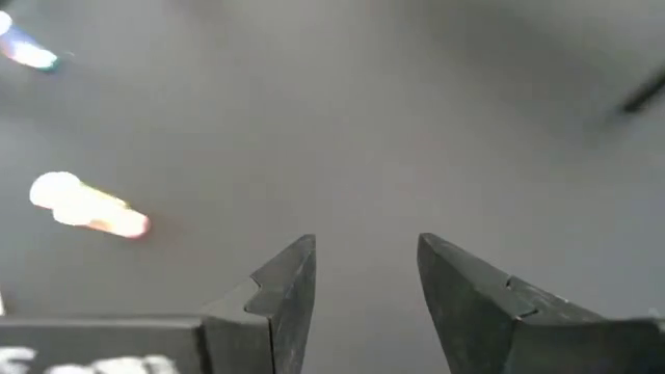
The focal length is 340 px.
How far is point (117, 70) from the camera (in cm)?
36.6
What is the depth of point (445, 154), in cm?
26.8
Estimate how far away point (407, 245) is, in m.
0.248
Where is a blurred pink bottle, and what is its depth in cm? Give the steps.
Position in the image: (89, 208)
Opposite edges: (80, 225), (98, 191)
Size in the image = √((98 - 80)² + (225 - 191)²) = 38 px
Physical size ≈ 3.0 cm
Distance from the camera = focal length · physical size / size in the image = 340 · 3.0 / 38 = 26.8 cm
